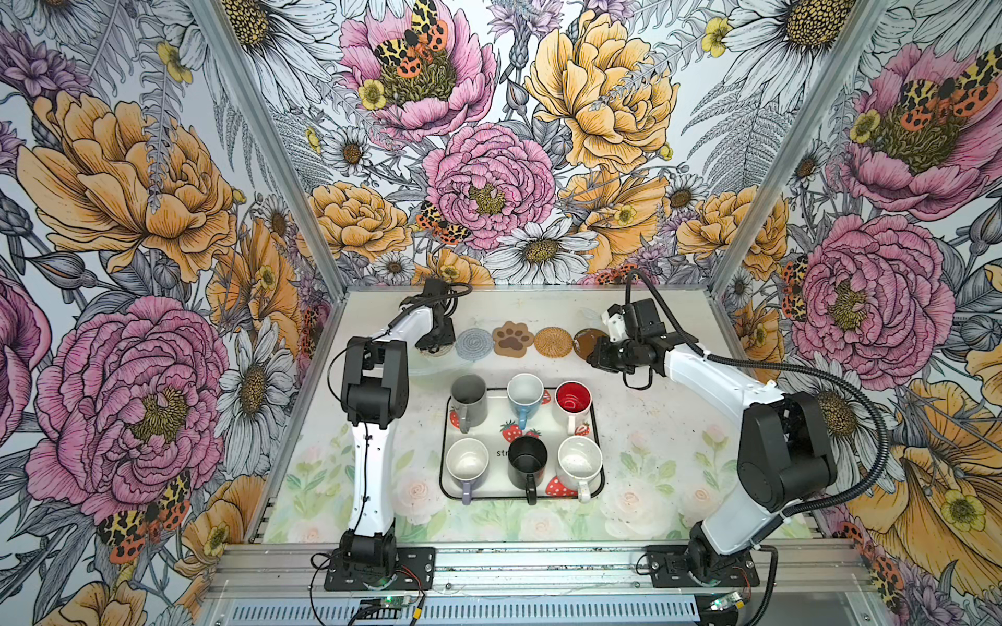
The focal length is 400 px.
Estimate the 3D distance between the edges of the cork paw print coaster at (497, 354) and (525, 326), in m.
0.12
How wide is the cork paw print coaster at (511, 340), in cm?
12.2
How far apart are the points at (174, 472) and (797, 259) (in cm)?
133.6
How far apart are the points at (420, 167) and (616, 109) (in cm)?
48.0
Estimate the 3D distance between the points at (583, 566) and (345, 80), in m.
1.10
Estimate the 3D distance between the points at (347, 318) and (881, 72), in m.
1.33
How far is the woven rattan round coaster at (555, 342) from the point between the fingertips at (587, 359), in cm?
19.2
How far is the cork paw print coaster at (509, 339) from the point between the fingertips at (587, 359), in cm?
26.5
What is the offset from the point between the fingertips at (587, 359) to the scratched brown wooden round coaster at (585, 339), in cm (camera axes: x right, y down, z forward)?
2.8, -3.8, 18.9
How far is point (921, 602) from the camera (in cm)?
65.4
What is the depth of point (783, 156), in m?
0.95
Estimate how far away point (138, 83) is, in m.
0.61
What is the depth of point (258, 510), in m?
0.87
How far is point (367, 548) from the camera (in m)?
0.65
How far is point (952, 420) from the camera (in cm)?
61.2
